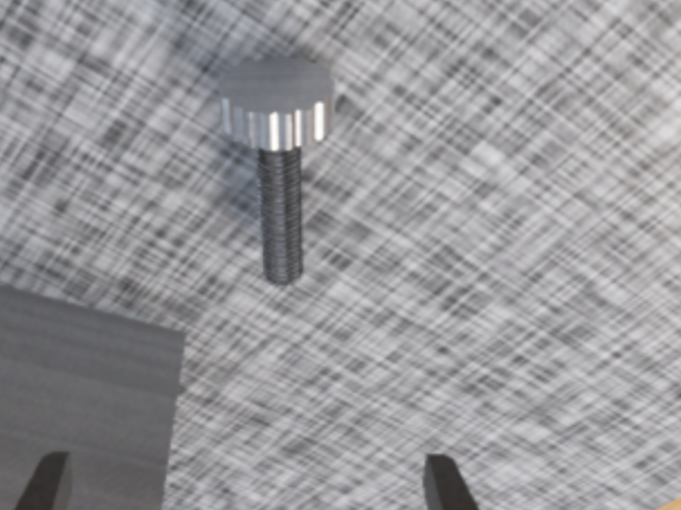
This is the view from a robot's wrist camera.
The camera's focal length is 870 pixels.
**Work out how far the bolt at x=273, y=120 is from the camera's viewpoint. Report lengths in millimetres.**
135 mm

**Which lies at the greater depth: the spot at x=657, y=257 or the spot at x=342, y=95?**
the spot at x=657, y=257

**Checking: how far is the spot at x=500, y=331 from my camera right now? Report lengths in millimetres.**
196 mm

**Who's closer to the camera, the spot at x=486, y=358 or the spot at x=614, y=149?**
the spot at x=614, y=149

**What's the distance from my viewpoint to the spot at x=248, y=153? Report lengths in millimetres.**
162 mm

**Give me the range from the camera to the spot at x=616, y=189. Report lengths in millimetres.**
171 mm

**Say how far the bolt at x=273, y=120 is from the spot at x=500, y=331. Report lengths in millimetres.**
85 mm

